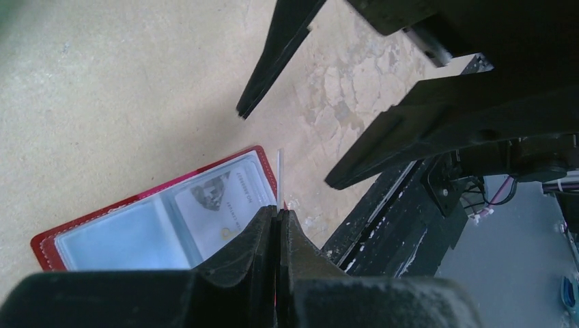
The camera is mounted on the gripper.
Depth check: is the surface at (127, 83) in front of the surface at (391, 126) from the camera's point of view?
no
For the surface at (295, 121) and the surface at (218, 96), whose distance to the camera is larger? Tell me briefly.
The surface at (295, 121) is more distant.
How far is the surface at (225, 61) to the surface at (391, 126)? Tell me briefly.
It comes to 161 mm.
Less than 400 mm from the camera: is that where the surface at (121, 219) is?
yes
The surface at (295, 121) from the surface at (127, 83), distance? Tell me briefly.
That's roughly 141 mm.
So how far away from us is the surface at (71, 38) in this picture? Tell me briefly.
It's about 184 mm away.
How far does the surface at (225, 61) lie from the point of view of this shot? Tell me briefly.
Maybe 244 mm.
